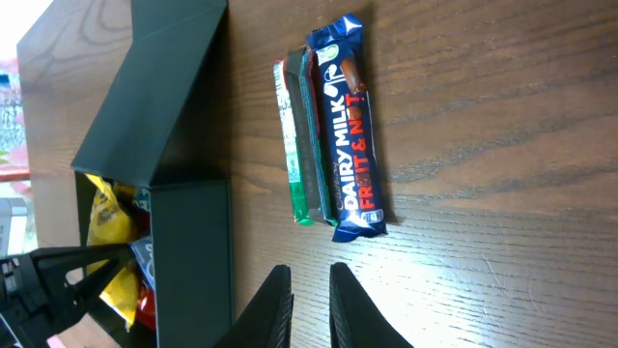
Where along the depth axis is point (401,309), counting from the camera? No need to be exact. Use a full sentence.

The estimated depth of point (401,309) from the camera is 21 centimeters.

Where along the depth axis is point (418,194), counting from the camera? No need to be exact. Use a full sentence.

The estimated depth of point (418,194) from the camera is 20 centimeters.

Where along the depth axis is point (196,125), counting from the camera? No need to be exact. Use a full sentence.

The estimated depth of point (196,125) from the camera is 34 centimeters.

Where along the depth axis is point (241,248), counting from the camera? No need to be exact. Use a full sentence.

The estimated depth of point (241,248) from the camera is 31 centimeters.

